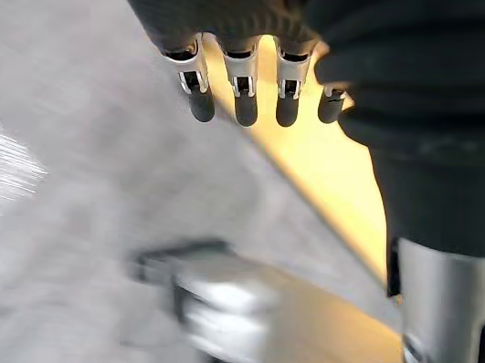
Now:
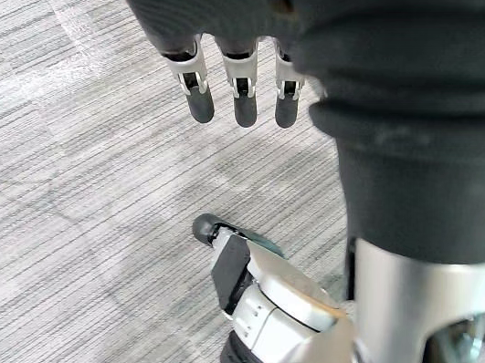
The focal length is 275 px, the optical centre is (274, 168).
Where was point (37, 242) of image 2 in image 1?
out of view
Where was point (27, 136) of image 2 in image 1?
out of view
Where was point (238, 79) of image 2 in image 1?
on the gripper
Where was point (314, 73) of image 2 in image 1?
on the gripper
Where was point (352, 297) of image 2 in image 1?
on the gripper
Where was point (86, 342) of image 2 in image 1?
out of view
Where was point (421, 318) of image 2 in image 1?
on the gripper
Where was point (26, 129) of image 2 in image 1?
out of view
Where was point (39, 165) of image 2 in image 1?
out of view
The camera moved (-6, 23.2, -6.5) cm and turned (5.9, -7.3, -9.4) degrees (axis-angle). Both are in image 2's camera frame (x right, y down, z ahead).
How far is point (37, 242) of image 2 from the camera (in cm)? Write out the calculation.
Same point in image 1: out of view, so can't triangulate
Depth by eye ≈ 50.3 cm
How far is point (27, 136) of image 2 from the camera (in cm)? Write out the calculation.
Same point in image 1: out of view, so can't triangulate
Depth by eye ≈ 52.8 cm
